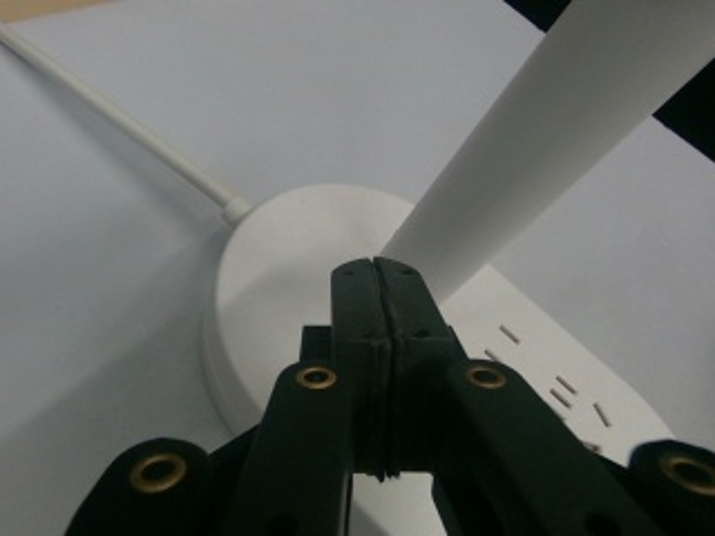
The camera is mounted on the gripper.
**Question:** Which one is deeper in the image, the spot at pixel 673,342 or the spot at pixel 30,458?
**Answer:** spot at pixel 673,342

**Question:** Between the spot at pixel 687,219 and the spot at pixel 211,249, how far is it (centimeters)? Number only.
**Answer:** 29.9

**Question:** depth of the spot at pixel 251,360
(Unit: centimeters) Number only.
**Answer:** 12.3

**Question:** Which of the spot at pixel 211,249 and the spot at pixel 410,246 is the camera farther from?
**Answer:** spot at pixel 211,249

